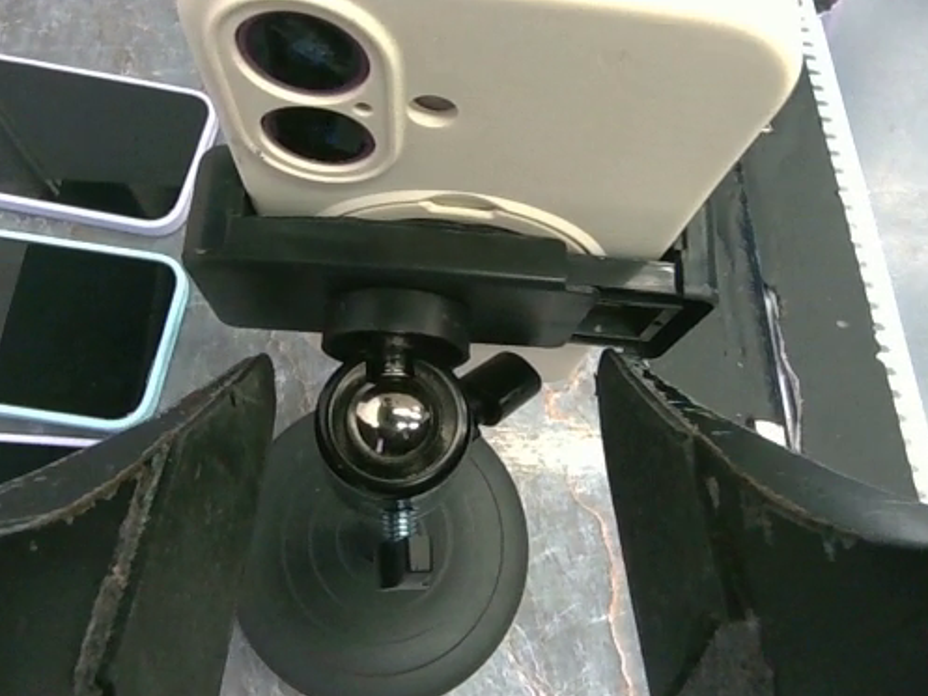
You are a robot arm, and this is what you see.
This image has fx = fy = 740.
Comparing the cream-cased phone with the black round-based clamp stand at column 351, row 642, the object closer to the gripper's fingertips is the cream-cased phone.
The correct sideways move for the gripper to line up with the phone stand at column 372, row 605 is to the left.
In image terms, the vertical direction the cream-cased phone must move to reach the phone stand at column 372, row 605 is down.
